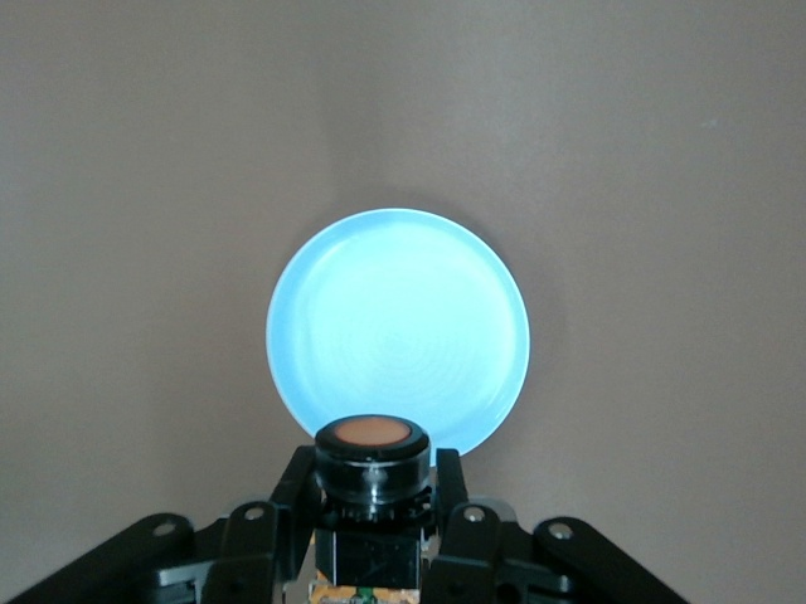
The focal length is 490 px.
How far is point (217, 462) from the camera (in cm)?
38.5
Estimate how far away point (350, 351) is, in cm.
36.0
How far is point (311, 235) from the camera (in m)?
0.359
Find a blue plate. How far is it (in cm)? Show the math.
Pixel: (398, 315)
Edge pixels: (268, 310), (528, 343)
Apparent span = sqrt((528 - 268)^2 + (343 - 310)^2) = 262 px
Real span ≈ 18.5 cm
Depth = focal length * real span / apparent span = 490 * 18.5 / 262 = 34.6 cm
